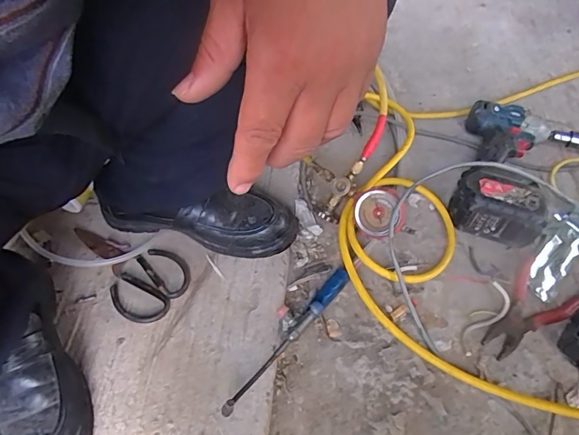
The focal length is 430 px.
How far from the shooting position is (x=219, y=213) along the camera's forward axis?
0.58m

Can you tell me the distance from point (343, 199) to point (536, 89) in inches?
19.41

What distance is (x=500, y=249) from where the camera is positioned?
642 millimetres

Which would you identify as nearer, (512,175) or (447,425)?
(447,425)

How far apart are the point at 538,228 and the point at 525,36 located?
58.6 cm

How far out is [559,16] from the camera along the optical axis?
1.01 metres

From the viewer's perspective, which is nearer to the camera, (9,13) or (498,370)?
(9,13)

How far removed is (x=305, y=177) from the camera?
2.334 feet

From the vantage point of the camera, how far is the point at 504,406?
0.52 m

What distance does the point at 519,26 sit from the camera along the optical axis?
0.99 m

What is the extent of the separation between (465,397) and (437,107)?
530 millimetres

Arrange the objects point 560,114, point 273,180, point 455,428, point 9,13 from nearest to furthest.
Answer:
1. point 9,13
2. point 455,428
3. point 273,180
4. point 560,114

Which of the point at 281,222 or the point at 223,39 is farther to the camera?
the point at 281,222

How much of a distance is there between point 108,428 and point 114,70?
39.5 cm

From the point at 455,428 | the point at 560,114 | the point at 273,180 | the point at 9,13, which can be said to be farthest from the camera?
the point at 560,114

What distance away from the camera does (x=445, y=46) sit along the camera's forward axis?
0.94 metres

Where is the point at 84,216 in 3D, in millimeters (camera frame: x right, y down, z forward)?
(-316, -2, 664)

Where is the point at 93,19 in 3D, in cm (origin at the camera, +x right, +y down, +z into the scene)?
(-16.4, -16.5, 36.1)

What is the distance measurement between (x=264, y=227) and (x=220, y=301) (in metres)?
0.12

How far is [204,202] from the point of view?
0.58 metres

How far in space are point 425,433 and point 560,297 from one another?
27.7 centimetres

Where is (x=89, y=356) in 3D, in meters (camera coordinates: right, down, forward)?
(-0.253, 0.176, 0.547)

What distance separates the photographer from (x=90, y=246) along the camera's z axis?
24.79 inches
